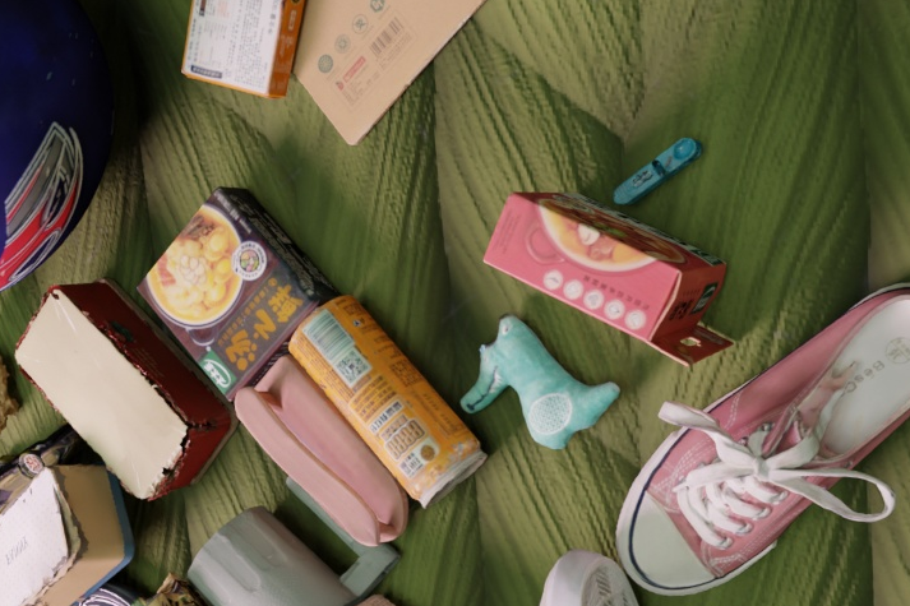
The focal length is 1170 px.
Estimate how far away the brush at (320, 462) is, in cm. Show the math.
Edge pixels: (258, 382), (394, 540)
Actual span across the view ≈ 14.4 cm
Apparent span = √((394 − 258)² + (540 − 382)²) = 208 px
Depth = focal length × actual span / apparent span = 1170 × 14.4 / 208 = 81.0 cm
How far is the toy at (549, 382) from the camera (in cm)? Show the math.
Edge pixels: (479, 348), (593, 425)
Actual span across the view ≈ 8.8 cm
Apparent span = √((593 − 479)² + (425 − 348)²) = 138 px
Depth = focal length × actual span / apparent span = 1170 × 8.8 / 138 = 74.6 cm
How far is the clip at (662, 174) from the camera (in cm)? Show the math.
Edge pixels: (614, 203), (699, 141)
Actual span across the view ≈ 6.2 cm
Apparent span = √((699 − 614)² + (203 − 141)²) = 105 px
Depth = focal length × actual span / apparent span = 1170 × 6.2 / 105 = 69.1 cm
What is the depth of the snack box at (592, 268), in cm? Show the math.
Edge pixels: (496, 224), (732, 342)
Actual span across the view ≈ 14.8 cm
Apparent span = √((732 − 496)² + (342 − 224)²) = 264 px
Depth = focal length × actual span / apparent span = 1170 × 14.8 / 264 = 65.6 cm
